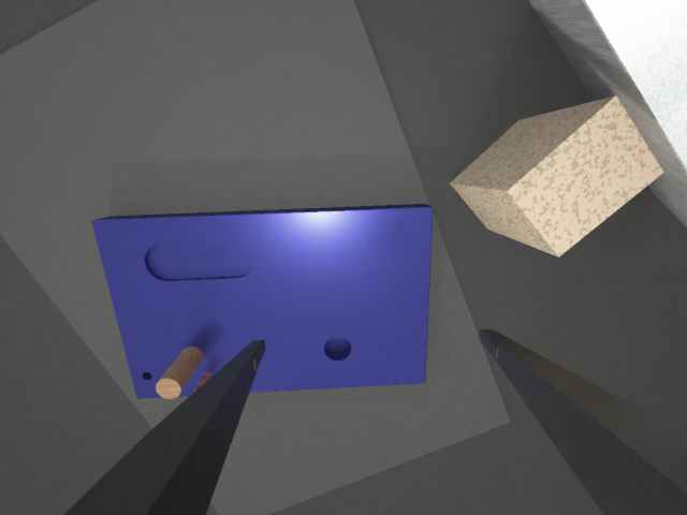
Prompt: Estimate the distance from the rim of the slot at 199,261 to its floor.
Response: ~4 mm

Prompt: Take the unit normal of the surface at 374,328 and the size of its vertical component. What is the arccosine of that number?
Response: ~0 deg

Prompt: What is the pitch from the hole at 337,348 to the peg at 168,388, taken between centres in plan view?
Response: ~105 mm

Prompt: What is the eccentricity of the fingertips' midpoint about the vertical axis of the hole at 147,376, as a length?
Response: ~170 mm

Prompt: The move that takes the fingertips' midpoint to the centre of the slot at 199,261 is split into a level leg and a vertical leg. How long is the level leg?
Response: ~106 mm

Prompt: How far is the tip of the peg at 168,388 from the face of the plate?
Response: ~36 mm

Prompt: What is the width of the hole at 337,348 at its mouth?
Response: ~20 mm

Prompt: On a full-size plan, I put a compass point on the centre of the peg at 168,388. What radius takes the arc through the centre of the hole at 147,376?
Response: ~39 mm

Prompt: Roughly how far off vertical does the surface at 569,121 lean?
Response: ~0 deg

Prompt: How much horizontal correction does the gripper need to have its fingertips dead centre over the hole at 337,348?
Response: ~56 mm

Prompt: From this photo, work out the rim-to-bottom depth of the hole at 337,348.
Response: ~12 mm

